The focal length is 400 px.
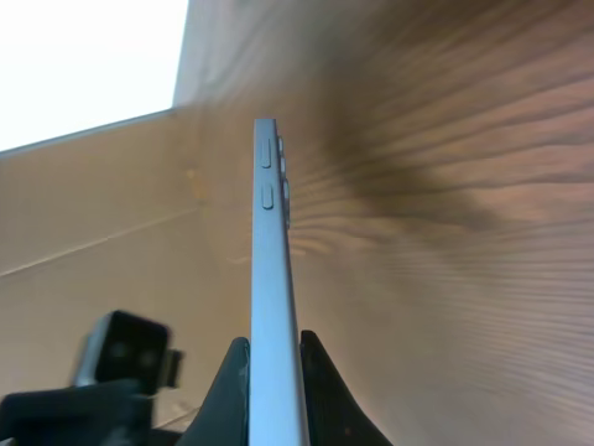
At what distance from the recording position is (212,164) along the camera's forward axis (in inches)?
25.53

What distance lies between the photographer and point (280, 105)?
1.188 feet

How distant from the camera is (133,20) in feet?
1.626

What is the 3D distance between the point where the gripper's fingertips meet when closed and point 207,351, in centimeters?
76.6

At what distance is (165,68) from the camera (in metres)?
0.653

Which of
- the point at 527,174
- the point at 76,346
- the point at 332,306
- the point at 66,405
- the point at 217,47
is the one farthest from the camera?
the point at 76,346

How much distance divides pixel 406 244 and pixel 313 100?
0.423 ft

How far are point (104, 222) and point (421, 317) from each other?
2.193 feet

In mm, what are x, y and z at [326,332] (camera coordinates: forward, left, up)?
(444, -31, -120)

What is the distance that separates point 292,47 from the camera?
0.309m

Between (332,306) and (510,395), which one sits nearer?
(510,395)

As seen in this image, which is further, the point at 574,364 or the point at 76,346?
the point at 76,346

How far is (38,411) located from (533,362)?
0.220 m

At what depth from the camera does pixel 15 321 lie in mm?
684

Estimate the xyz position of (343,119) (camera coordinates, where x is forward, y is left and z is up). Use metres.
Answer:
(0.282, -0.032, 0.072)

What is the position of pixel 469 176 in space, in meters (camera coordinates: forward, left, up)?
(0.203, -0.084, 0.023)

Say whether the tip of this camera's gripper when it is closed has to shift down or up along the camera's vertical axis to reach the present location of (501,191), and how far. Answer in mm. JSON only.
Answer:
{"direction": "up", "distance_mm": 49}

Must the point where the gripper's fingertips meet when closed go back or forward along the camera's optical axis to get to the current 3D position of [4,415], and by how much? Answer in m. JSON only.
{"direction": "forward", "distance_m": 0.045}

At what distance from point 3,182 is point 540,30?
2.749 ft

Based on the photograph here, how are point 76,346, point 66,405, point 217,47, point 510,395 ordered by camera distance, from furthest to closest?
point 76,346, point 217,47, point 510,395, point 66,405

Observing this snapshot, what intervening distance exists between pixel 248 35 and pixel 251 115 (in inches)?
3.34

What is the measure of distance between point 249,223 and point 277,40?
0.950ft

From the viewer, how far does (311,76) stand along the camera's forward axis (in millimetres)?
299

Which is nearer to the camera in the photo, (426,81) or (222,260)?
(426,81)

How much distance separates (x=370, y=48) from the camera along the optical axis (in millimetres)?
235

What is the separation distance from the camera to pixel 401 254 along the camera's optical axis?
27.4 centimetres

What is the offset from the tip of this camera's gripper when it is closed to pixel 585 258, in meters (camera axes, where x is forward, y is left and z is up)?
(0.073, -0.122, 0.020)
